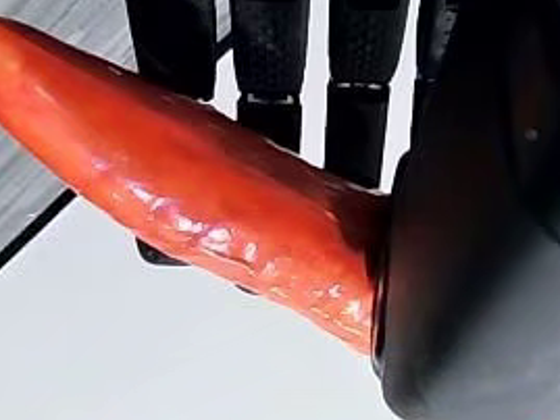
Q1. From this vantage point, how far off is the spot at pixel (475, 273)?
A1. approx. 0.070 meters

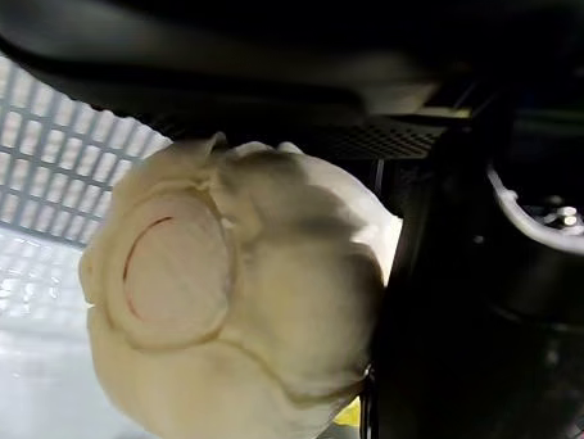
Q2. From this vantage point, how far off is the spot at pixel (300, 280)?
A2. approx. 0.074 meters

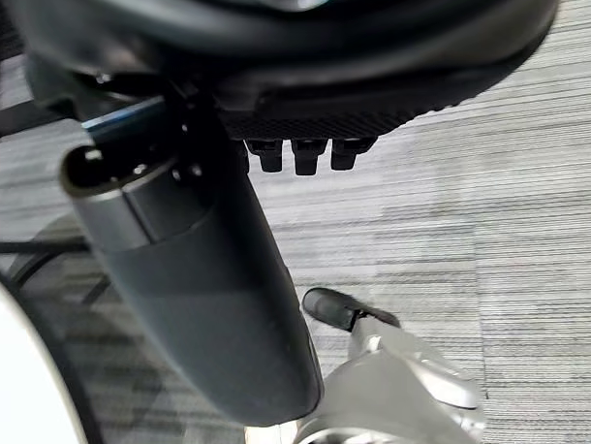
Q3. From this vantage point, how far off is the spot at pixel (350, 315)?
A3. approx. 0.587 meters

